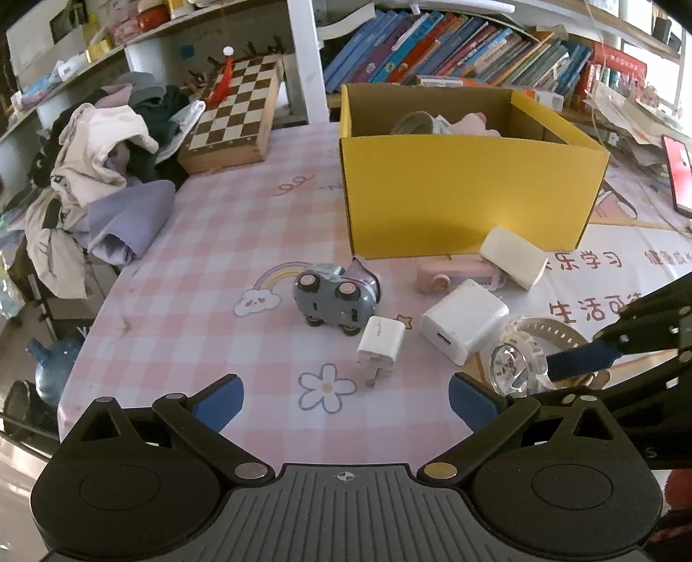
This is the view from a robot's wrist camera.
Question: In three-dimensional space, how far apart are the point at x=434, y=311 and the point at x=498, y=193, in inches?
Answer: 4.5

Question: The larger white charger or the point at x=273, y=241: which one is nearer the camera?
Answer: larger white charger

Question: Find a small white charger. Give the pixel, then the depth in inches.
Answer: x=381, y=346, 7.9 inches

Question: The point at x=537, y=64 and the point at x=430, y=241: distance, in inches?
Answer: 24.5

